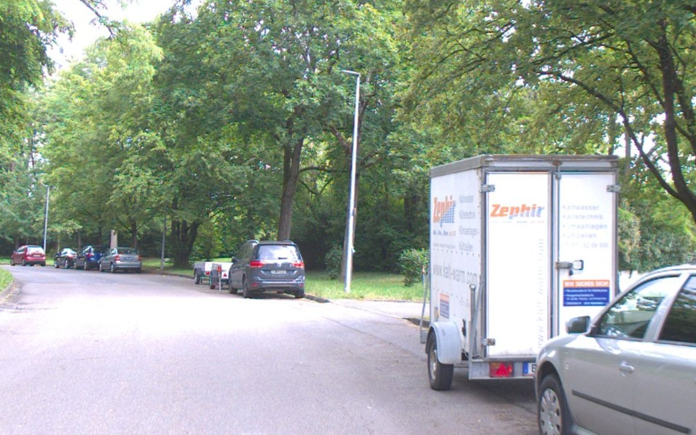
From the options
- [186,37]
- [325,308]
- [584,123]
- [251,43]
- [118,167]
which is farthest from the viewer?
[118,167]

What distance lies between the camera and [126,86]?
55122 millimetres

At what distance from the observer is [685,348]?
542cm

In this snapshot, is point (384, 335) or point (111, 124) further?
point (111, 124)

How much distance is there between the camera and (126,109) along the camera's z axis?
57.1 metres

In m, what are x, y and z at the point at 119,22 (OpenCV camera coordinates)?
(-5.76, -4.70, 24.60)

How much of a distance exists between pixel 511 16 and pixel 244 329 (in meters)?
6.66

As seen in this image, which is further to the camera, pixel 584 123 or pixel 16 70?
pixel 16 70

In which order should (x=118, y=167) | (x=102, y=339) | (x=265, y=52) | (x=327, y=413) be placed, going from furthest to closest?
(x=118, y=167) → (x=265, y=52) → (x=102, y=339) → (x=327, y=413)

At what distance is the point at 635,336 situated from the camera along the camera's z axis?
262 inches

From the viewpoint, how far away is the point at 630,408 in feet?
19.2

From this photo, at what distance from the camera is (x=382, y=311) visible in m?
20.9

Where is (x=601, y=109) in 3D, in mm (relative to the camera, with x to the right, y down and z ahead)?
(4405, -1779, 17161)

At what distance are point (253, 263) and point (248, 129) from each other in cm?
1235

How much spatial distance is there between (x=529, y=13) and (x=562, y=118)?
7.12 metres

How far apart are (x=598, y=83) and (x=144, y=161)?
131ft

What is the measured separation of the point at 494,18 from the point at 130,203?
166 ft

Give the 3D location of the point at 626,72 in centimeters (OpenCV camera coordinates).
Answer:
(449, -223, 1597)

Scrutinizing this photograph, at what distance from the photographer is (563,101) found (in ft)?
61.9

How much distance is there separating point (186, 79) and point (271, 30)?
35.9ft

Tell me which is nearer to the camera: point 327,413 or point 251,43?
point 327,413

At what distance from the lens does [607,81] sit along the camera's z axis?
604 inches

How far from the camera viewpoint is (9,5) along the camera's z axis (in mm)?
11992
